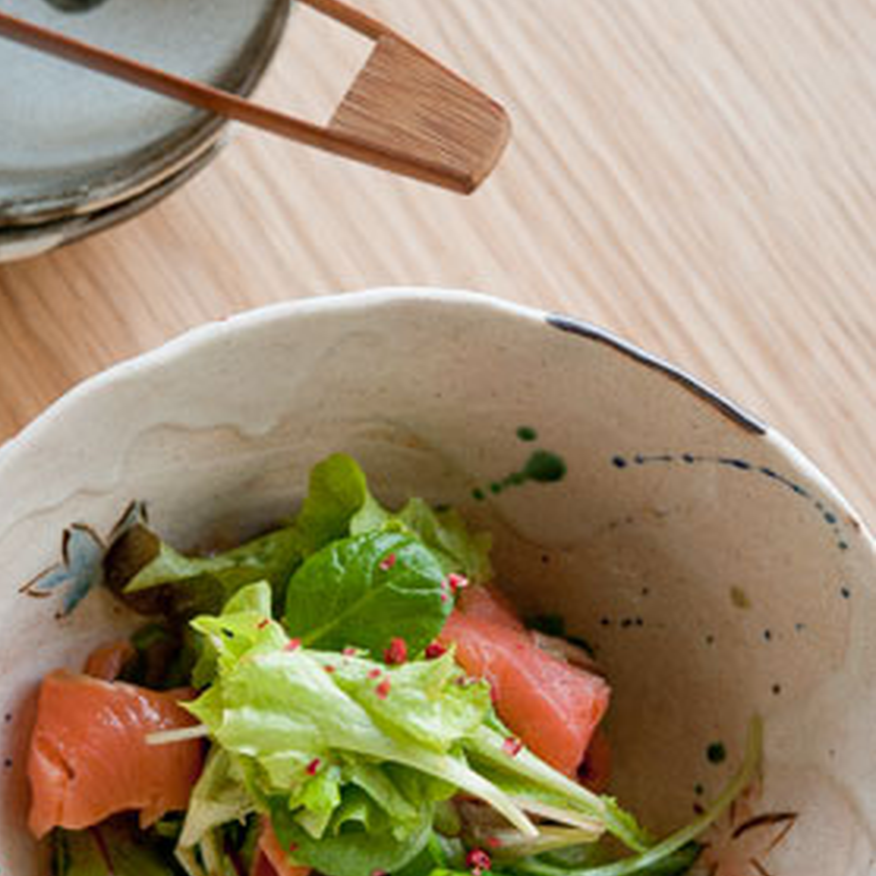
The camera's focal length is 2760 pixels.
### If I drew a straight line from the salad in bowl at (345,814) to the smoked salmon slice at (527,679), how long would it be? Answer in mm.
62 mm

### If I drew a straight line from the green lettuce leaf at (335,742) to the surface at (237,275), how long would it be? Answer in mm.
165 mm

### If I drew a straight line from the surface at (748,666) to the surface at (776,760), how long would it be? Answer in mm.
22 mm

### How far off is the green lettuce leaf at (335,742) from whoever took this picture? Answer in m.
0.547 m

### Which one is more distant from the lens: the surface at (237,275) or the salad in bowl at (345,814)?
The surface at (237,275)

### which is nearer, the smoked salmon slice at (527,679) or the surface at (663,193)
The smoked salmon slice at (527,679)

